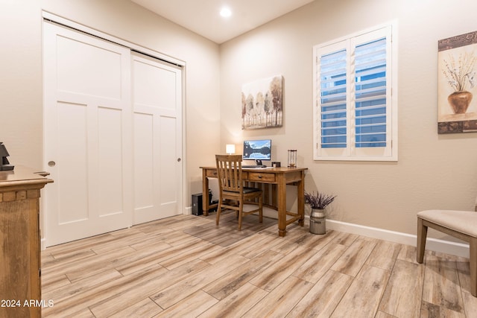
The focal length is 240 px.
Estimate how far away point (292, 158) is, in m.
3.287
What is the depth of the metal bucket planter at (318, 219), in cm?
281.6
